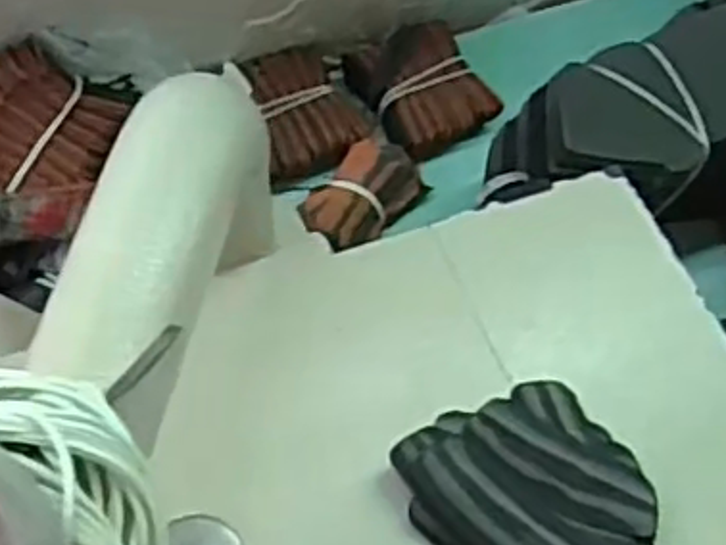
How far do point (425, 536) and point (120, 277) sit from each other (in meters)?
0.157

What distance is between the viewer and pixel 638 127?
52.6 cm

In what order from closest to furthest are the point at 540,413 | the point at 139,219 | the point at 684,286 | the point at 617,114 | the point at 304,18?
the point at 139,219 → the point at 540,413 → the point at 684,286 → the point at 617,114 → the point at 304,18

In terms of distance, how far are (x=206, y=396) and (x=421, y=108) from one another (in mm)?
268

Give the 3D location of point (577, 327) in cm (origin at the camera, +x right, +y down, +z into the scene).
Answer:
(8.2, 2.1, 43.2)

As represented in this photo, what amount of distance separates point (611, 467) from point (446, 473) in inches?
2.41

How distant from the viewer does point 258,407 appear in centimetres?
40.1

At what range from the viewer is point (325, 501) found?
39.2cm

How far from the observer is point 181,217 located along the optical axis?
0.309 metres

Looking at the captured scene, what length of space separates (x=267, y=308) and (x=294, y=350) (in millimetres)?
20

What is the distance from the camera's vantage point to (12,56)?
51.7cm

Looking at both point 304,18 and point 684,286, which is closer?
point 684,286

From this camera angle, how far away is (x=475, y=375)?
420 mm

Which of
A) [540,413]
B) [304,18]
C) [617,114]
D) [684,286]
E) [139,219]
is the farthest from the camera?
[304,18]

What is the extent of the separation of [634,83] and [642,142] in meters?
0.039

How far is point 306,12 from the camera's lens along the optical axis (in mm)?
602

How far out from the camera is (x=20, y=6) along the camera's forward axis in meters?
0.519

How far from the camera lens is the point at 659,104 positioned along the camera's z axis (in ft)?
1.760

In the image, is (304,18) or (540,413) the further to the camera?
(304,18)

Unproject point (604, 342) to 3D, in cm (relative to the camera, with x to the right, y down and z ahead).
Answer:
(9.1, 2.6, 43.0)

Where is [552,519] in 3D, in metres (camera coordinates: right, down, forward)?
(0.064, 0.084, 0.389)

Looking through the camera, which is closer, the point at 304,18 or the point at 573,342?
the point at 573,342

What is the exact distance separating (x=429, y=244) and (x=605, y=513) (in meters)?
0.121
